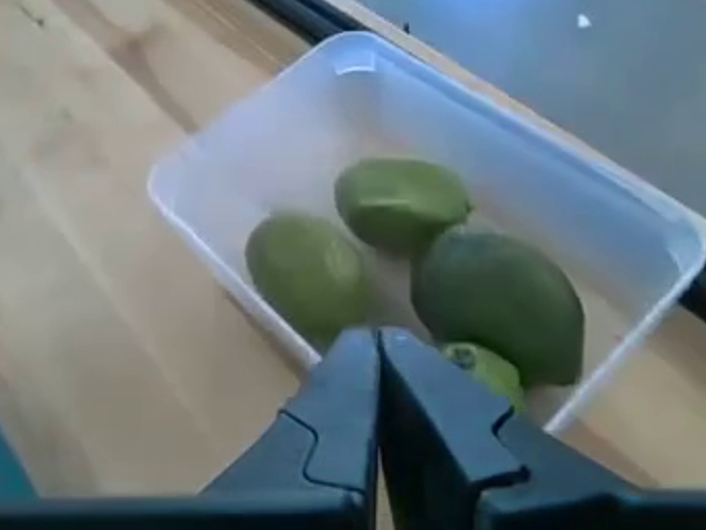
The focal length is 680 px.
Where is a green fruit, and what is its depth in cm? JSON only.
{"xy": [497, 300], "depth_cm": 24.5}
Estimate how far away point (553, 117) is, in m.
1.48
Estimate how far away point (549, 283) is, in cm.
24.3
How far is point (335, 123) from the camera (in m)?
0.34
